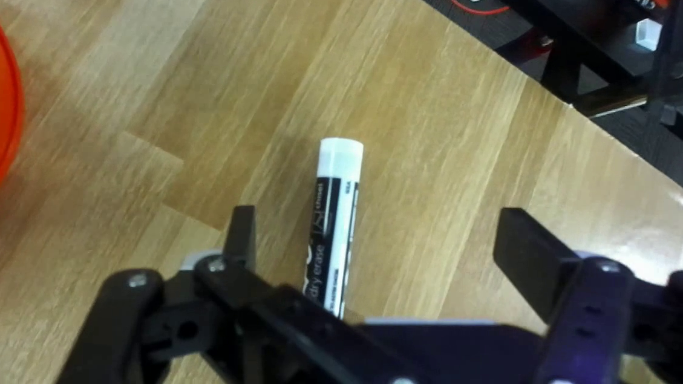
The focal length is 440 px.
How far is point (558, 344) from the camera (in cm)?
7.9
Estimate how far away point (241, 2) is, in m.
0.19
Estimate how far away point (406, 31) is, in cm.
21.9
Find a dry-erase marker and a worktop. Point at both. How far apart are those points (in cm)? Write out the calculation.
Dry-erase marker: pixel (336, 224), depth ≈ 17.5 cm
Worktop: pixel (422, 129), depth ≈ 21.6 cm
Difference in the image plane ≈ 6.1 cm
Depth difference = 21.6 - 17.5 = 4.1 cm
Total distance = √(difference in the image plane² + depth difference²) = √(6.1² + 4.1²) = 7.3 cm
